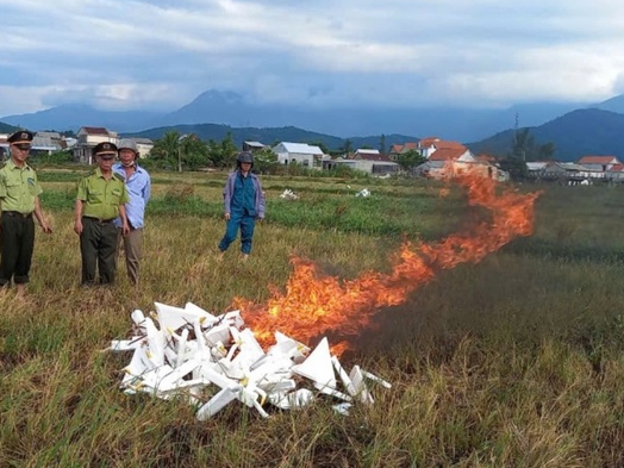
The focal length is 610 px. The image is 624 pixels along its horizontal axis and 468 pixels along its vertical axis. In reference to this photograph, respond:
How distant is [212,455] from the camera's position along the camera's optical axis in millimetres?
3500

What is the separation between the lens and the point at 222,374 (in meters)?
4.39

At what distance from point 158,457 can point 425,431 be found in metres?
1.63

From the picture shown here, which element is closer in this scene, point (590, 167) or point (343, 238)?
point (590, 167)

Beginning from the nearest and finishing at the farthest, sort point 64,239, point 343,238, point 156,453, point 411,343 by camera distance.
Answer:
point 156,453, point 411,343, point 64,239, point 343,238

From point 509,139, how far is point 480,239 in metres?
0.94

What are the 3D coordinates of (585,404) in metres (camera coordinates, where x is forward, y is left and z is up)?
(4.52, -1.97, -1.23)

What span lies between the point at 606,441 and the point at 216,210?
14447mm

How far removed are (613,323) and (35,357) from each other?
5.15 meters

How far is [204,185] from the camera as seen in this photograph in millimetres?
32779

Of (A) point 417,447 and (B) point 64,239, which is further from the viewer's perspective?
(B) point 64,239

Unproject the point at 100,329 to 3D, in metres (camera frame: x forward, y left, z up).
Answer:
(5.34, 1.87, -0.84)

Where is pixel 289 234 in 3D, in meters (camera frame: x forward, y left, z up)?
(12.60, 0.46, 0.00)

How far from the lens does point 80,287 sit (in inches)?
269

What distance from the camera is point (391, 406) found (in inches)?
160

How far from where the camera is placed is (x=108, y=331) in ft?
17.6

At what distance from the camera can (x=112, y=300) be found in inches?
255

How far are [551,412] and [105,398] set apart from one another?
305 centimetres

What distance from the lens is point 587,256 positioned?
275 inches

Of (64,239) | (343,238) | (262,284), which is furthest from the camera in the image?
(343,238)

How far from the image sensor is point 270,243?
10.9 meters

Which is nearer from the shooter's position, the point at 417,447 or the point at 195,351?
the point at 417,447

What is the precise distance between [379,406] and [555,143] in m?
3.00
